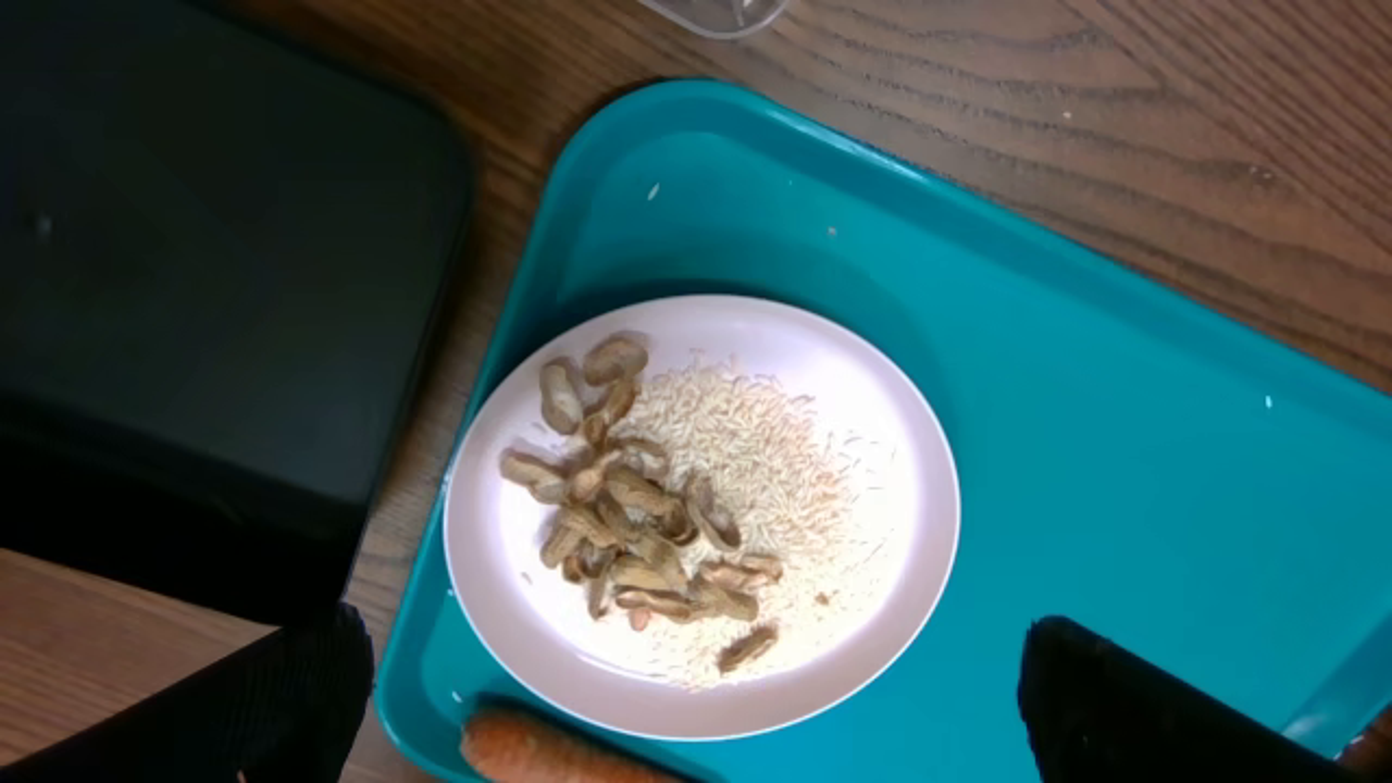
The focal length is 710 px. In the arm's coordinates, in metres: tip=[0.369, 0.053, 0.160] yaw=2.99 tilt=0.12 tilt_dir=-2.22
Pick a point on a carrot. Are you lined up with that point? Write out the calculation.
Carrot: pixel (518, 749)
Going straight down, the gripper lands at: (671, 332)
Error right in the picture ≈ -0.065 m
Error up in the picture ≈ -0.177 m
Picture right, in the arm's axes = (cos(yaw), sin(yaw)) = (cos(2.99), sin(2.99)) = (-0.989, 0.151)
Picture up, in the arm's axes = (-sin(yaw), cos(yaw)) = (-0.151, -0.989)
Move = error right × picture right + error up × picture up = -0.065 × (-0.989, 0.151) + (-0.177) × (-0.151, -0.989) = (0.091, 0.165) m
Goal = tip + move = (0.369, 0.053) + (0.091, 0.165) = (0.460, 0.218) m
Length of the move = √(0.091² + 0.165²) = 0.188 m
Lined up (within 0.02 m)? 0.188 ≥ 0.02, so no
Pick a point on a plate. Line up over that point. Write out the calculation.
Plate: pixel (775, 340)
Going straight down, the gripper lands at: (671, 332)
Error right in the picture ≈ 0.036 m
Error up in the picture ≈ -0.004 m
Picture right, in the arm's axes = (cos(yaw), sin(yaw)) = (cos(2.99), sin(2.99)) = (-0.989, 0.151)
Picture up, in the arm's axes = (-sin(yaw), cos(yaw)) = (-0.151, -0.989)
Move = error right × picture right + error up × picture up = 0.036 × (-0.989, 0.151) + (-0.004) × (-0.151, -0.989) = (-0.035, 0.009) m
Goal = tip + move = (0.369, 0.053) + (-0.035, 0.009) = (0.334, 0.062) m
Length of the move = √((-0.035)² + 0.009²) = 0.036 m
Lined up before moving (within 0.02 m)? 0.036 ≥ 0.02, so no
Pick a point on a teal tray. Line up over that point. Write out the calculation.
Teal tray: pixel (1171, 449)
Going straight down, the gripper lands at: (671, 332)
Error right in the picture ≈ 0.195 m
Error up in the picture ≈ -0.049 m
Picture right, in the arm's axes = (cos(yaw), sin(yaw)) = (cos(2.99), sin(2.99)) = (-0.989, 0.151)
Picture up, in the arm's axes = (-sin(yaw), cos(yaw)) = (-0.151, -0.989)
Move = error right × picture right + error up × picture up = 0.195 × (-0.989, 0.151) + (-0.049) × (-0.151, -0.989) = (-0.185, 0.078) m
Goal = tip + move = (0.369, 0.053) + (-0.185, 0.078) = (0.184, 0.131) m
Length of the move = √((-0.185)² + 0.078²) = 0.201 m
Lined up before moving (within 0.02 m)? 0.201 ≥ 0.02, so no
